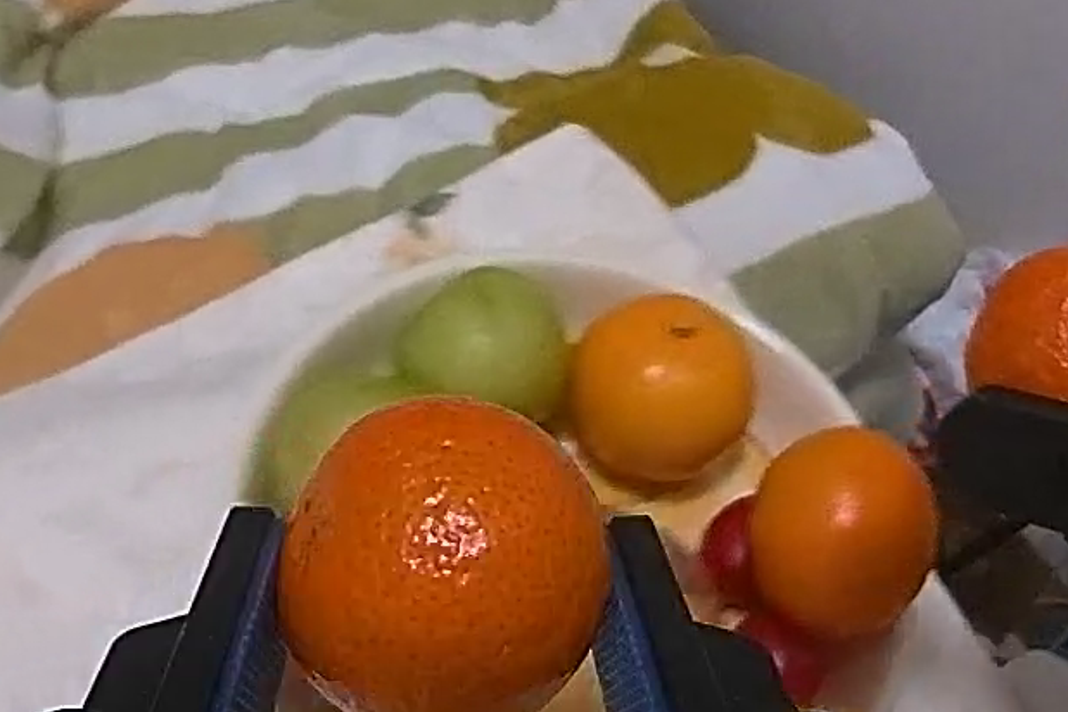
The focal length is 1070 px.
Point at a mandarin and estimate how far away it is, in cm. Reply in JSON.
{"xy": [446, 572], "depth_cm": 9.5}
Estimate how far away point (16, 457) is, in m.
0.309
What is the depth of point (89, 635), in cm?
27.5
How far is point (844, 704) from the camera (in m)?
0.260
